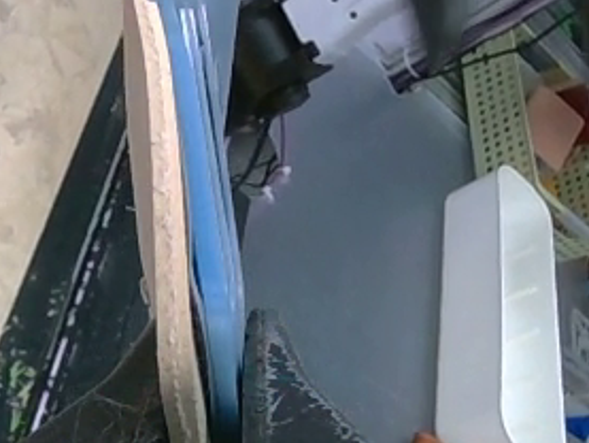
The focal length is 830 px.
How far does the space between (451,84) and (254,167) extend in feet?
1.504

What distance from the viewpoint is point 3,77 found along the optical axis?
594 millimetres

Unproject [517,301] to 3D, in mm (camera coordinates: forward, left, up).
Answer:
(880, -234, -83)

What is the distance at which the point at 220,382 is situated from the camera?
10.5 cm

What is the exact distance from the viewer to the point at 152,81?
100 mm

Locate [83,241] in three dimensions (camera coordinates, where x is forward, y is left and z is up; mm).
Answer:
(595, 152, -14)

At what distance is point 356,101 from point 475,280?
9.28 inches

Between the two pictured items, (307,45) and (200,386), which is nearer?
(200,386)

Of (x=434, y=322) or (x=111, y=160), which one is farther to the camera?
(x=434, y=322)

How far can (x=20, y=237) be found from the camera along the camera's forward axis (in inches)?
21.92

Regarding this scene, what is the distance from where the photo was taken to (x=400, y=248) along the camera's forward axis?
88.0cm

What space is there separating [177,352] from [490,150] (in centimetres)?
98.1

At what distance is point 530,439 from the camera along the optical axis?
2.570 ft

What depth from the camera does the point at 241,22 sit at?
24.03 inches

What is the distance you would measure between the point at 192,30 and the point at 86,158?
1.746 feet

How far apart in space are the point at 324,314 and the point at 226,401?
2.116ft

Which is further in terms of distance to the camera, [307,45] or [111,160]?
[111,160]

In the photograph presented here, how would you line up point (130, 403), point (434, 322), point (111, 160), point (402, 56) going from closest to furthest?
1. point (130, 403)
2. point (111, 160)
3. point (434, 322)
4. point (402, 56)

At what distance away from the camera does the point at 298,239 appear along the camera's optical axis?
2.502ft

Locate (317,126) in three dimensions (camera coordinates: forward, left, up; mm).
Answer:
(850, -23, 98)

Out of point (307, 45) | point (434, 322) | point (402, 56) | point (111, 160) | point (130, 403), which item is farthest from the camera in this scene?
point (402, 56)

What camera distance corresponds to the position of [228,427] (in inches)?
4.34

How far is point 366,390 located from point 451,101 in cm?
48.2
